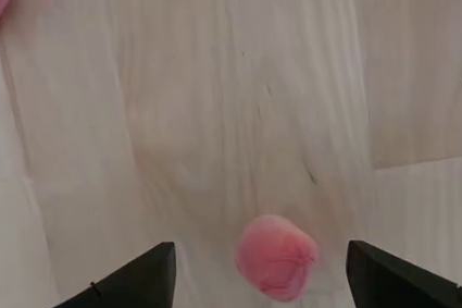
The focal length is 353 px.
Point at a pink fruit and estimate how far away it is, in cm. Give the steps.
Position in the image: (276, 257)
Edges: (239, 241), (309, 272)
Apparent size = sqrt((309 - 239)^2 + (272 - 241)^2) = 77 px
Actual size ≈ 2.8 cm
Distance from the camera = focal length * actual size / apparent size = 353 * 2.8 / 77 = 12.8 cm
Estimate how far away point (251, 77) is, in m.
0.14
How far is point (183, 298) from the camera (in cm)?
15.3
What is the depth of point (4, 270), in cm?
16.1
